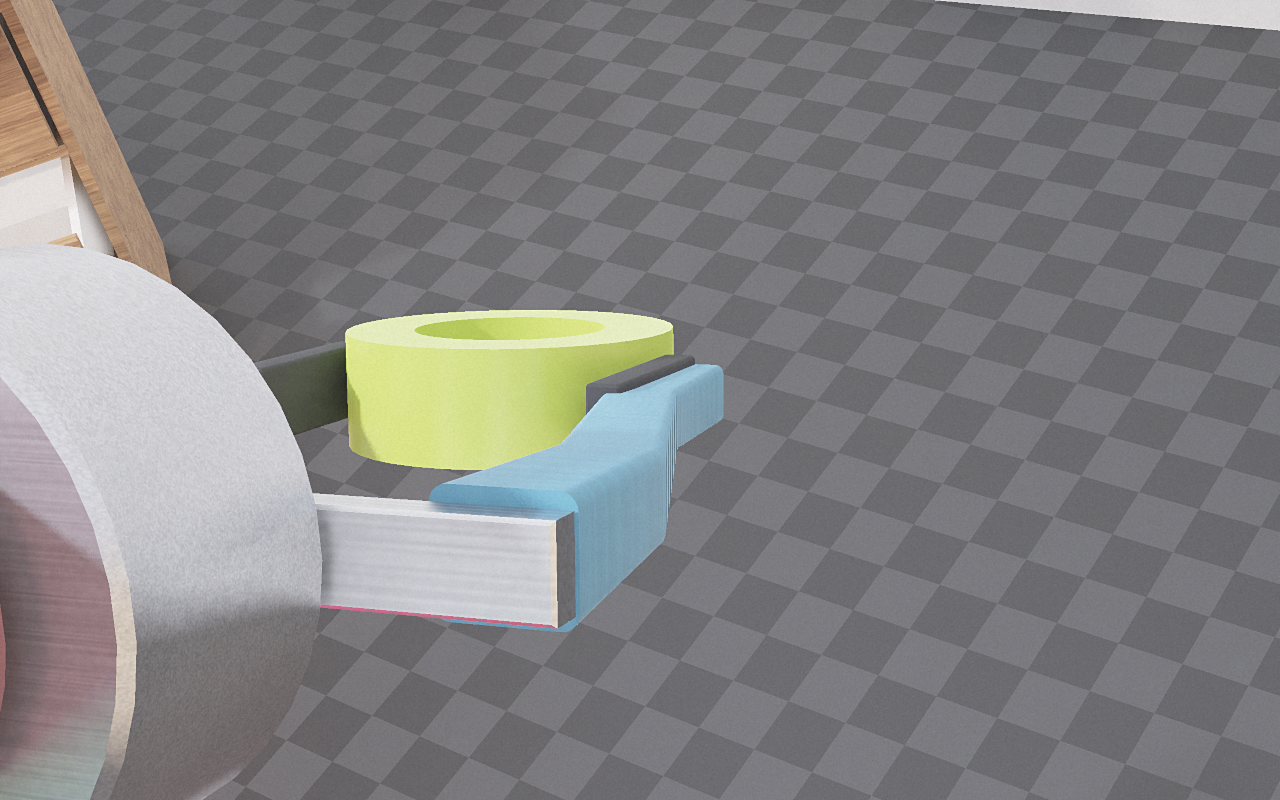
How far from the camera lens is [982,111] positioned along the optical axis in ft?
6.950

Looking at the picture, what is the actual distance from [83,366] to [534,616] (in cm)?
5.2

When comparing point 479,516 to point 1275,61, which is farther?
point 1275,61

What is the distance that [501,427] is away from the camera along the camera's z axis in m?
0.320

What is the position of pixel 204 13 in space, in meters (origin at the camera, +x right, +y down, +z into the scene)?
(-0.554, -0.492, 2.626)

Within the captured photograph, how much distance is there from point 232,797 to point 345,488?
346 millimetres

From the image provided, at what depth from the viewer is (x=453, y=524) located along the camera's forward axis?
216 millimetres

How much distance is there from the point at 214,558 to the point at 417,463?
124 millimetres

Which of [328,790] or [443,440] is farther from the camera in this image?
[328,790]

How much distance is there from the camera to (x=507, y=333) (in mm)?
361

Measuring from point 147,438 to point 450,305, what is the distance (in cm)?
187.4

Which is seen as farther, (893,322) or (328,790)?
(893,322)

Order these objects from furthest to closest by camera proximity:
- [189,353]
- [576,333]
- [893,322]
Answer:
[893,322] > [576,333] > [189,353]

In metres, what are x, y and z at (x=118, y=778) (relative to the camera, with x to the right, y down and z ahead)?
(-0.049, 0.035, 0.192)

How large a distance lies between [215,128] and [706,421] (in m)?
2.172

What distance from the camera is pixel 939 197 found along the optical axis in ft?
6.651

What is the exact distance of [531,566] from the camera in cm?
21.3

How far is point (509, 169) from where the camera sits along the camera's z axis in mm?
2220

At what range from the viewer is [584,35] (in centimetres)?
239.3

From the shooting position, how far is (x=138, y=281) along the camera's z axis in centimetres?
21.9

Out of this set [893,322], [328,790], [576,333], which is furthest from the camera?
[893,322]

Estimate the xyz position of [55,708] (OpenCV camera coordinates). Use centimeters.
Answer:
(-5.4, 2.9, 19.1)
